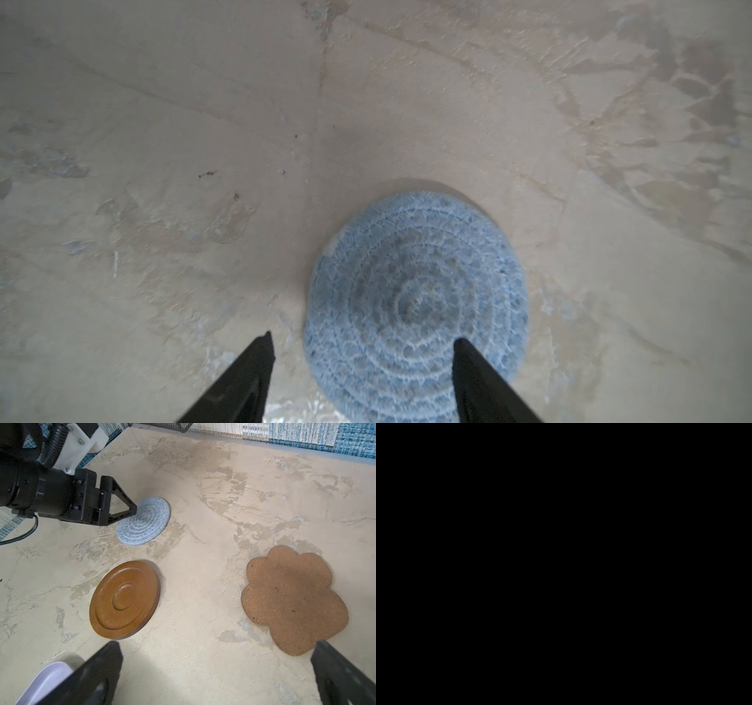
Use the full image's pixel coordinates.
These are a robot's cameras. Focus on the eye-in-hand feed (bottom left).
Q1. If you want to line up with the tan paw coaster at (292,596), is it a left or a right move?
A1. right

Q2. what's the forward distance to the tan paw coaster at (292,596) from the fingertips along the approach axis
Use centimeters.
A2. 12.6

